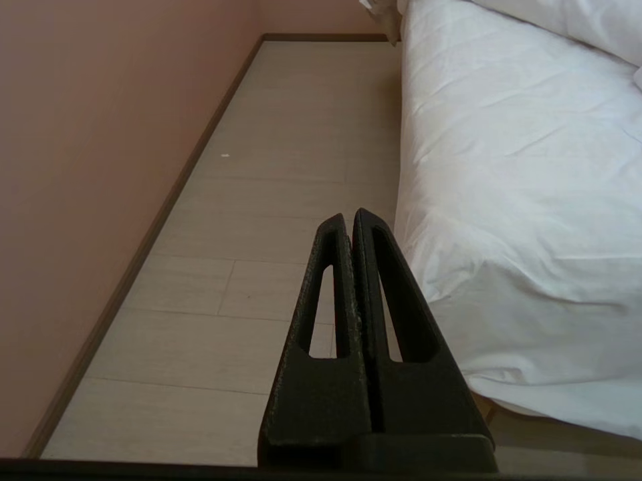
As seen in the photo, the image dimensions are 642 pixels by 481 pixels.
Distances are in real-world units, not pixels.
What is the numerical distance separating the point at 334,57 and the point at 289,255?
1586mm

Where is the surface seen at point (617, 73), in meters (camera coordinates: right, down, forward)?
(0.499, -0.281, 0.737)

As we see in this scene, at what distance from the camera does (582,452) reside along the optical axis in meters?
0.809

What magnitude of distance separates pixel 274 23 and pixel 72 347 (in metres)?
2.247

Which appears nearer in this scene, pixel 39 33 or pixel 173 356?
pixel 39 33

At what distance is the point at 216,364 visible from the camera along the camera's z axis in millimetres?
984

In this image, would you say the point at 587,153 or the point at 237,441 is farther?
the point at 237,441

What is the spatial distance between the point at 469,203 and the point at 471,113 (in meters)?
0.207

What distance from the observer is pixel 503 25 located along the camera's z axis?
915 mm

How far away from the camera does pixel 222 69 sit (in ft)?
6.009

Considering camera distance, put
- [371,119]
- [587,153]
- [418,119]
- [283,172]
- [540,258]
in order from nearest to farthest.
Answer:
[540,258], [587,153], [418,119], [283,172], [371,119]

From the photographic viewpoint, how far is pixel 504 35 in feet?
2.884

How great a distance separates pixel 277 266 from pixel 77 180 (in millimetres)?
552

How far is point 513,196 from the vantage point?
20.50 inches

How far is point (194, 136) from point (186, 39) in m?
0.321

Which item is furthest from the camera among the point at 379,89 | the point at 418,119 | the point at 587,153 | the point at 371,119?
the point at 379,89

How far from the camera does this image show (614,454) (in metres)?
0.804

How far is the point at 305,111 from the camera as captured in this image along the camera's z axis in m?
1.934

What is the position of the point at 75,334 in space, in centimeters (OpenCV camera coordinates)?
(-53.5, 20.5, 92.5)

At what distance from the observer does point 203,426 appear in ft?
2.856

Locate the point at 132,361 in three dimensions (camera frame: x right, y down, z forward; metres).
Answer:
(-0.433, 0.279, 0.979)

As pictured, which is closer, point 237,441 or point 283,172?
point 237,441

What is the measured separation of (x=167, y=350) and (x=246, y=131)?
107.2 centimetres
